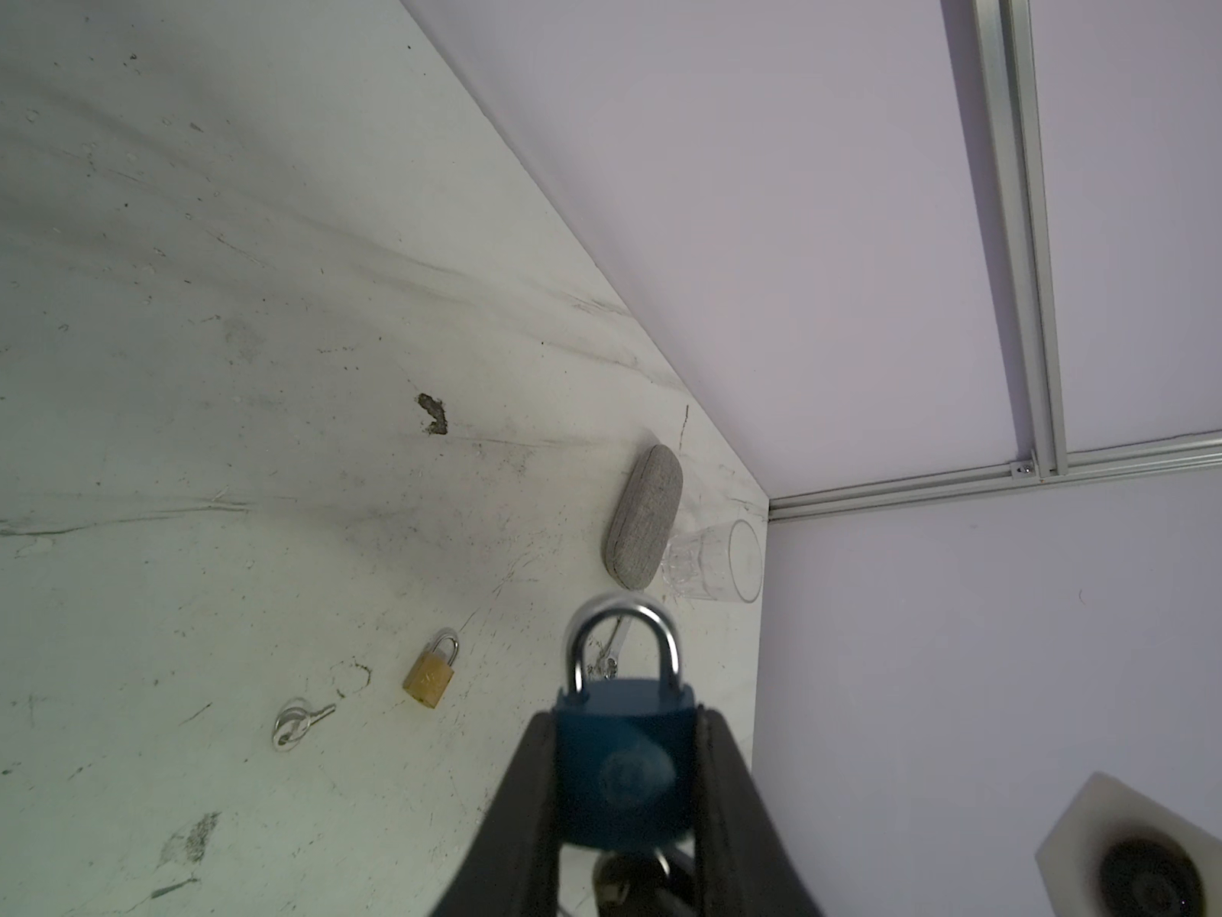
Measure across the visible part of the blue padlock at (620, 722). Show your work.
Physical size: about 2.3 cm
Endpoints: (556, 722), (694, 722)
Size in pixels = 694 - 556 = 138 px
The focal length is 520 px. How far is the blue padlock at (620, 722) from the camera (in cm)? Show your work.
Distance from the camera = focal length * physical size / size in pixels = 520 * 2.3 / 138 = 8.7 cm
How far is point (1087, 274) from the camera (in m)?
0.492
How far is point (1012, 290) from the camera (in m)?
0.515
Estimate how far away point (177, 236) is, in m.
0.275
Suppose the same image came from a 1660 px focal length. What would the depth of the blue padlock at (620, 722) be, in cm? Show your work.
Distance from the camera = focal length * physical size / size in pixels = 1660 * 2.3 / 138 = 27.7 cm
